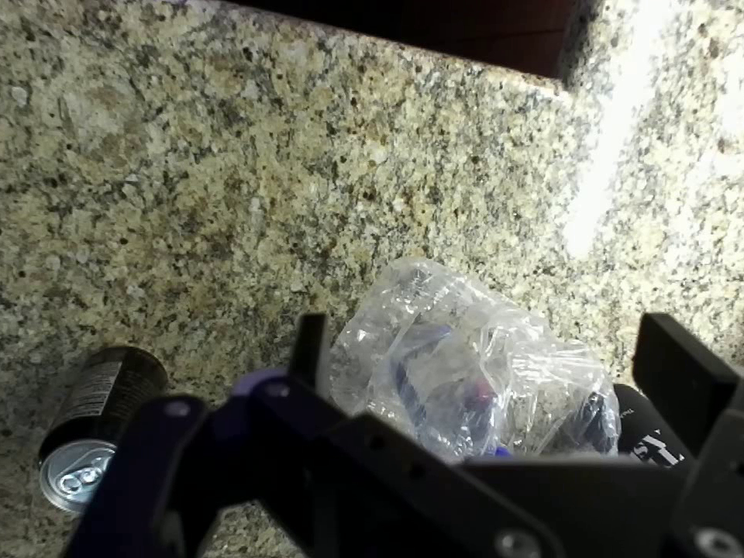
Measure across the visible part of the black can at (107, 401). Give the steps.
Real span ≈ 12.4 cm
Edges: (43, 495), (143, 350)
Span in the image = √((143 − 43)² + (495 − 350)²) = 176 px
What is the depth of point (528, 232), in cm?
49.4
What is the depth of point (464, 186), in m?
0.466
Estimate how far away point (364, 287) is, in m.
0.476
